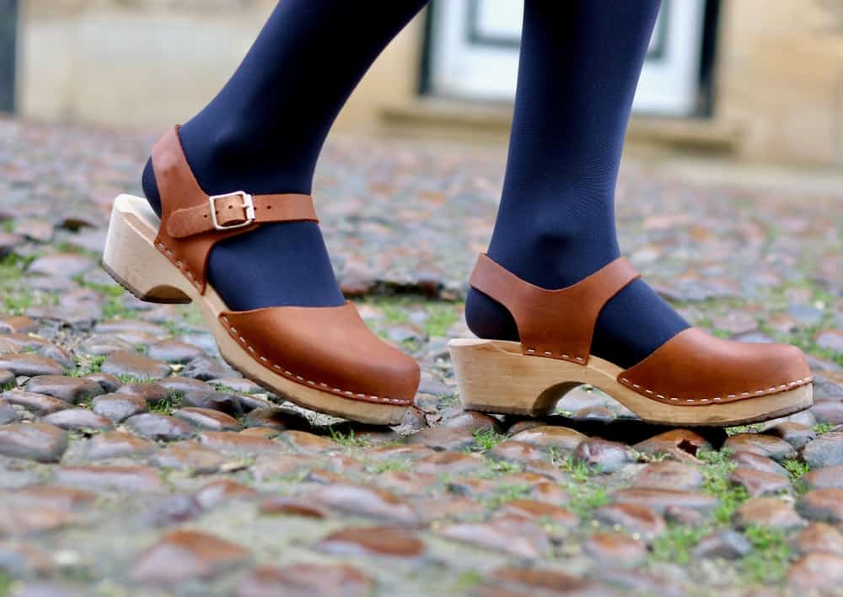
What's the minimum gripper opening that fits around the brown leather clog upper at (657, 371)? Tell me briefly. My estimate is 7.8 centimeters.
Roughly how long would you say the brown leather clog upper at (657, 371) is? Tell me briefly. It's about 24.7 centimeters long.
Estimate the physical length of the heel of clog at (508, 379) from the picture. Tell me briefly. It's 9.3 centimeters long.
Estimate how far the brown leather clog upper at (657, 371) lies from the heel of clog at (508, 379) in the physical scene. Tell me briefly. I'd say 10.5 centimeters.
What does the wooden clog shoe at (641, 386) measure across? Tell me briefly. 9.3 centimeters
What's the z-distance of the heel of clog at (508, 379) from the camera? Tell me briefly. Around 113.3 centimeters.
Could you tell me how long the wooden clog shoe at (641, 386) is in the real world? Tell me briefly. Estimated 25.5 centimeters.
